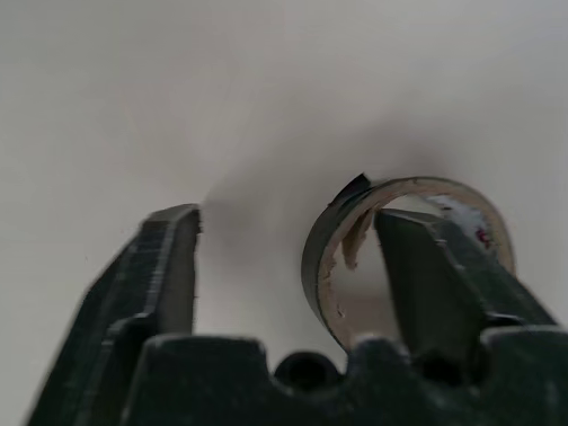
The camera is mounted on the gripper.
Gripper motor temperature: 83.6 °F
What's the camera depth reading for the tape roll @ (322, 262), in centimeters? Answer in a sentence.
I'd estimate 11cm.
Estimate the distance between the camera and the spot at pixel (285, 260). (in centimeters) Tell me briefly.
12cm.
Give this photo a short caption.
Gripper above a tape roll
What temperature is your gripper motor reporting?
My gripper motor is reporting 83.6 °F.
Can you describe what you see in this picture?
The dark fingers of your gripper are over a pale, plain surface, with a roll of dark tape on a worn cardboard core partly behind the right finger.
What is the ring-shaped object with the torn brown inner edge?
It is a roll of dark tape on a cardboard core.
